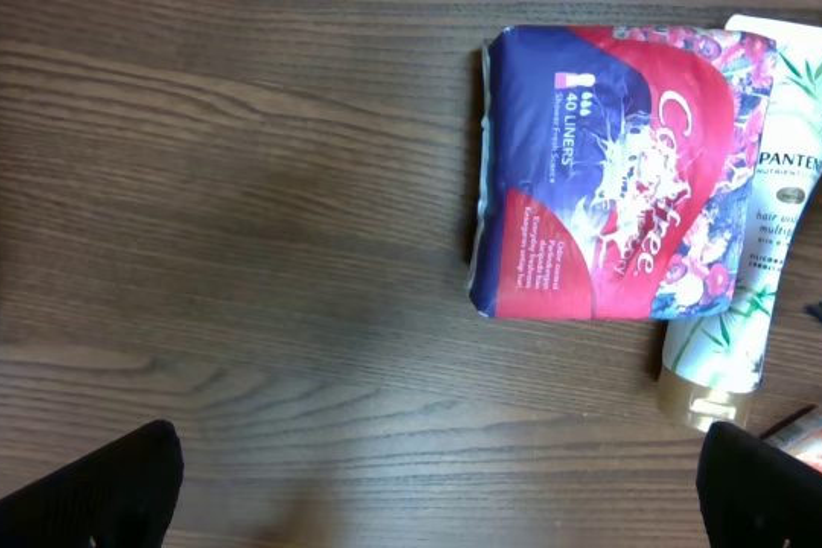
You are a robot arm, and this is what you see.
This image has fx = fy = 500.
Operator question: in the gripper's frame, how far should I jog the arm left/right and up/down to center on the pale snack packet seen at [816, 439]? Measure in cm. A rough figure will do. right: 24 cm and down: 15 cm
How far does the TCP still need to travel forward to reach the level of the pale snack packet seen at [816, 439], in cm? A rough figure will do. around 16 cm
